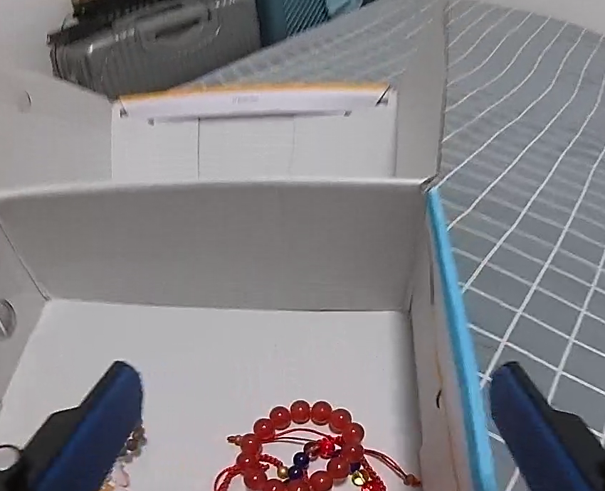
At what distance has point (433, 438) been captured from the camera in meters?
0.213

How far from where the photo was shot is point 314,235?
28.7 cm

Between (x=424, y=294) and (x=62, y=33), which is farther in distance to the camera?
(x=62, y=33)

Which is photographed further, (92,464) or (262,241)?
(262,241)

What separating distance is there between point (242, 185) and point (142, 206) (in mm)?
73

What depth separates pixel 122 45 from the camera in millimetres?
721

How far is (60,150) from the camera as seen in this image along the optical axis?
0.391m

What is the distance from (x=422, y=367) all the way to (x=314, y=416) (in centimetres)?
7.5

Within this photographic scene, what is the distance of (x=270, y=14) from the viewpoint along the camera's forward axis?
0.946 meters

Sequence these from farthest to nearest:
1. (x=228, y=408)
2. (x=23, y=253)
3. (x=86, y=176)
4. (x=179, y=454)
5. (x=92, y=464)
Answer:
(x=86, y=176) > (x=23, y=253) > (x=228, y=408) > (x=179, y=454) > (x=92, y=464)

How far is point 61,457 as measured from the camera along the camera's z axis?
0.221 feet

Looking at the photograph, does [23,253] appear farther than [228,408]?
Yes

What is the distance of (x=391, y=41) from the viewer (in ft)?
2.910

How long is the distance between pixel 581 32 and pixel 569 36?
0.057m

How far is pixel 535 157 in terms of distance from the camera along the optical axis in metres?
0.524

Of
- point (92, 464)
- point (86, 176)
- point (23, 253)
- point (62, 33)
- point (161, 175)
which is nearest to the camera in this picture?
point (92, 464)

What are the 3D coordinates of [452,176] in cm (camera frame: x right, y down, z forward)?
(17.5, -8.1, 49.0)

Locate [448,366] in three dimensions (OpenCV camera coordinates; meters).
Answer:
(0.065, 0.054, 0.183)

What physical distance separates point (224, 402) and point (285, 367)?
5.0cm

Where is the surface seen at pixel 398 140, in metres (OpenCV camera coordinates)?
(0.104, -0.115, 0.460)

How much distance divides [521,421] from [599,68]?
0.976 meters

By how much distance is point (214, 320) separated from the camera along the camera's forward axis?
1.109 ft

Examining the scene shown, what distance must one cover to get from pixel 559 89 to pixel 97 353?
33.52 inches
